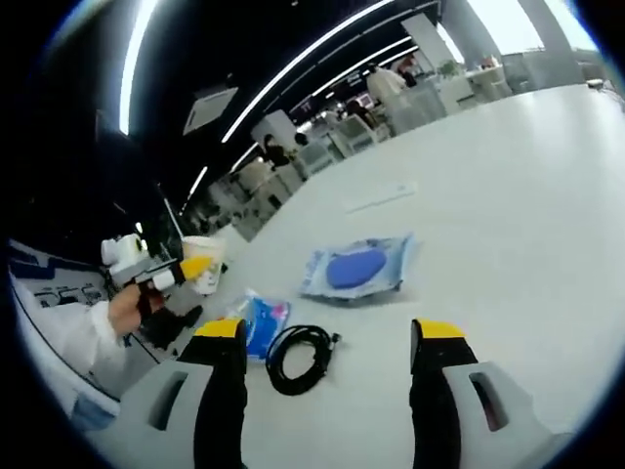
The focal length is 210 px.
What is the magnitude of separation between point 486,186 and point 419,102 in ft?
4.410

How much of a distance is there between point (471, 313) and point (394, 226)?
9.12 inches

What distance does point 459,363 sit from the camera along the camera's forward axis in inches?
2.02

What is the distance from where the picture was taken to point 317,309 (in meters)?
0.319

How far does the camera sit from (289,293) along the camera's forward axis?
40.2 cm

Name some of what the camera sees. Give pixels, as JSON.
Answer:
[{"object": "cable", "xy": [299, 356]}]

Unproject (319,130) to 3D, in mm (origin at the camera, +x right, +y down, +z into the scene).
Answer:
(-61, -1789, 3489)

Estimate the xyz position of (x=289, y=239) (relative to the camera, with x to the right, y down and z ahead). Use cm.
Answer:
(-10.5, 3.6, 64.1)

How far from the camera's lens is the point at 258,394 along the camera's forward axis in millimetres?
222

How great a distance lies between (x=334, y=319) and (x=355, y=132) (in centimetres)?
281.9

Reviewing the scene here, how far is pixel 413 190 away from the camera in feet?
1.403

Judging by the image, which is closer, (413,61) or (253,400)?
(253,400)

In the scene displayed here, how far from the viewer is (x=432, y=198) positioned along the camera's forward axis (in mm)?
361

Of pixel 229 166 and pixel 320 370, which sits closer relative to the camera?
pixel 320 370

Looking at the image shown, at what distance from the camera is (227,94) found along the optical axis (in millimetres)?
2663

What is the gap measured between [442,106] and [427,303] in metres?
1.496

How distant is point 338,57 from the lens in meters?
4.463

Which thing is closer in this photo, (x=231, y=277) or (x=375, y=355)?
(x=375, y=355)
